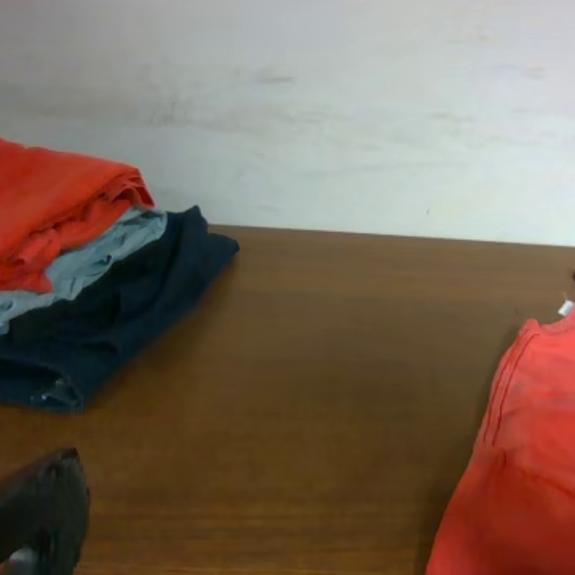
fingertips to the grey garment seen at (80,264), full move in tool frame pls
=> 0.204 m to the left / 0.087 m down / 0.296 m forward
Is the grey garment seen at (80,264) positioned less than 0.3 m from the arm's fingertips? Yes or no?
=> no
